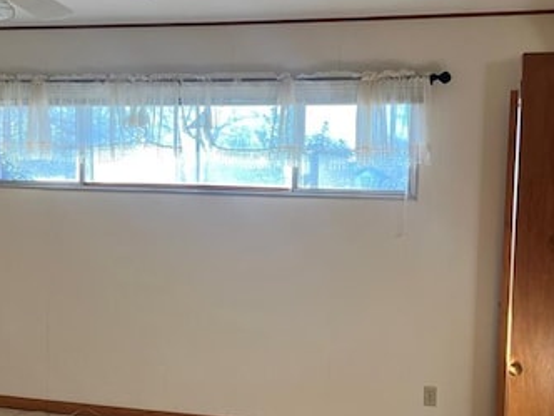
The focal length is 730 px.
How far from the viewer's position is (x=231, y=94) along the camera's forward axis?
162 inches

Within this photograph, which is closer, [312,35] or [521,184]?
[521,184]

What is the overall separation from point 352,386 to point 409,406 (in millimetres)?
324

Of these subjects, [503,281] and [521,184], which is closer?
[521,184]

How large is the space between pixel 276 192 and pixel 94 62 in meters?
1.35

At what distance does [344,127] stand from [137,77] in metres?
1.22

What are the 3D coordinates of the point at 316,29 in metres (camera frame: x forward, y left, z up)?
(4.02, -0.21, 0.97)

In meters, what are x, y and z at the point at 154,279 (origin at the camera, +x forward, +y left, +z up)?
(4.30, 0.73, -0.43)

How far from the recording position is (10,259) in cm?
452

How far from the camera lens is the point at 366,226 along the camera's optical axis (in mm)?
3987

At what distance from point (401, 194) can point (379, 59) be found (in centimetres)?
73

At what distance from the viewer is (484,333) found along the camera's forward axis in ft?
12.7

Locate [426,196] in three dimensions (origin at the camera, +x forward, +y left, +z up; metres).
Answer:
(3.92, -0.80, 0.06)

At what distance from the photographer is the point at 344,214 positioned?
4.01 m

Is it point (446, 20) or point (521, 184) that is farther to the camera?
point (446, 20)

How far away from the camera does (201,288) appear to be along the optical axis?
167 inches

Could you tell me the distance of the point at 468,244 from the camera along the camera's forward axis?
388 centimetres

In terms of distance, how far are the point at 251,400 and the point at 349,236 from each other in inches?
43.9

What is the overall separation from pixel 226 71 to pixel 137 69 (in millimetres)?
546

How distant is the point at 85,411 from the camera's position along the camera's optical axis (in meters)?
4.45

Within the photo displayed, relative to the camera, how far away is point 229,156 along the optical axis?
13.6 ft
